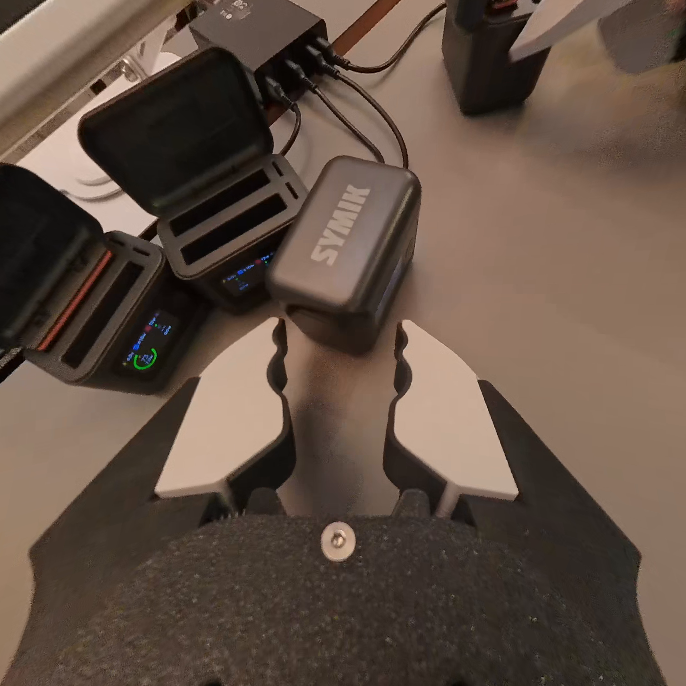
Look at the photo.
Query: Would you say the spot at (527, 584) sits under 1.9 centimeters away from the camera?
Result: No
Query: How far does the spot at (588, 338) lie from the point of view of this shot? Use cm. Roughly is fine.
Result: ~15 centimeters
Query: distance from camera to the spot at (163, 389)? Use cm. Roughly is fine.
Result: ~18 centimeters
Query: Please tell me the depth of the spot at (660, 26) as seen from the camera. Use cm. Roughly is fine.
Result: ~13 centimeters
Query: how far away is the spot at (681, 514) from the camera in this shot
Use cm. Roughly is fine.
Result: ~12 centimeters
